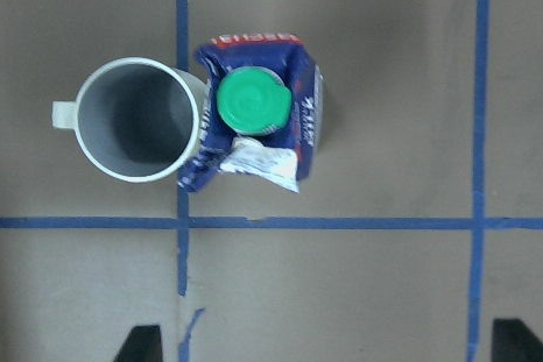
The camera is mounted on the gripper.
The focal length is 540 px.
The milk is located 11.8cm from the end effector's fingertips.
